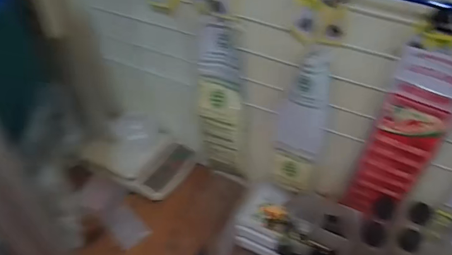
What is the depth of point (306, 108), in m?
0.724
